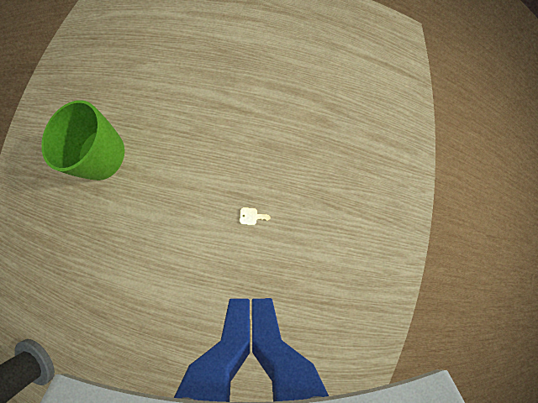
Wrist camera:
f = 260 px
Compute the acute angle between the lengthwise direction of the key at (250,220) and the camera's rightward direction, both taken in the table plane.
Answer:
about 4°
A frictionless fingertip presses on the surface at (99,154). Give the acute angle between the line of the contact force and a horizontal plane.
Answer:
about 2°
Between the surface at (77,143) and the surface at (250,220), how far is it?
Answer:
about 29 centimeters
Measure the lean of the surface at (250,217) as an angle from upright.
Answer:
about 90°
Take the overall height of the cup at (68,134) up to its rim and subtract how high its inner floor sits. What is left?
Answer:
about 9 centimeters
